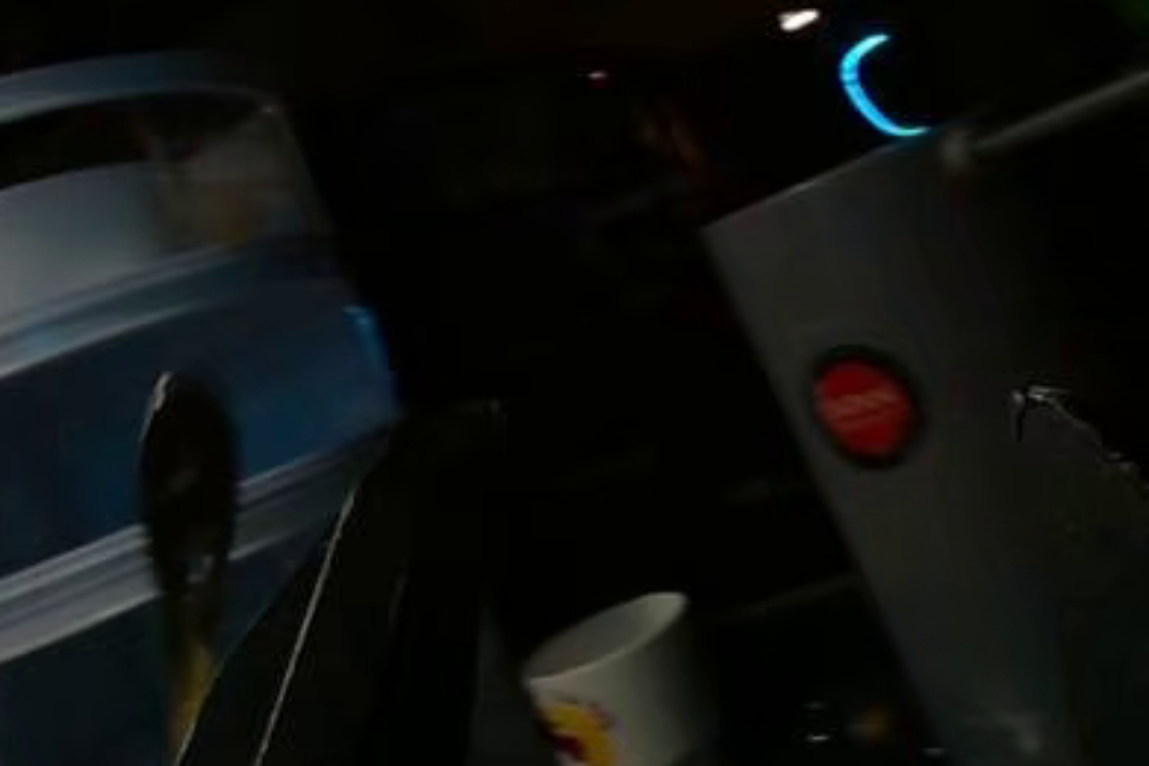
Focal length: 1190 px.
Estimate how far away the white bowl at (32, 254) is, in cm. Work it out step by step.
Physical size ~ 5.2 cm
Edges: (10, 189), (48, 298)
Size in the image = sqrt((48 - 10)**2 + (298 - 189)**2) = 115 px
Distance from the camera = focal length * physical size / size in the image = 1190 * 5.2 / 115 = 53.8 cm
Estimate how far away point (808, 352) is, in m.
0.449
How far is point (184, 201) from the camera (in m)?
0.563
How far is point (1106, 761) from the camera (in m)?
0.087
